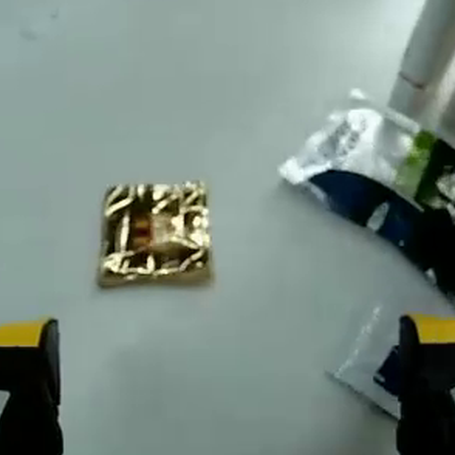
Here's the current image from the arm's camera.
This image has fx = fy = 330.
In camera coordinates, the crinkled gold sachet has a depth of 7.0 inches.
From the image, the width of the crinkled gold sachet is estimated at 2.4 inches.
